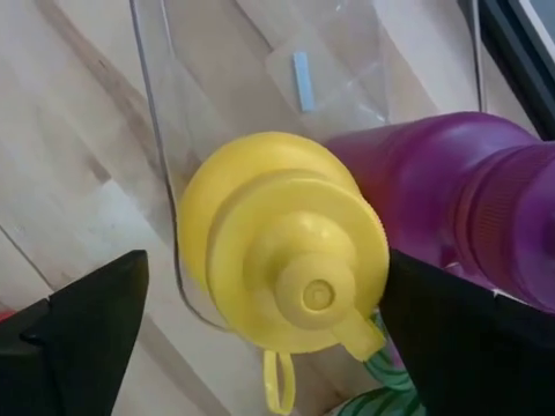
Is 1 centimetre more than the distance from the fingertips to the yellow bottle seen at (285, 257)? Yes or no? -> no
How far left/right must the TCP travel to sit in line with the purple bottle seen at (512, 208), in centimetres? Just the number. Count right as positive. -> 6.7
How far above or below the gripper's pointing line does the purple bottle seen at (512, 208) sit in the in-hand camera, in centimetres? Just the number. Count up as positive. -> 1.9
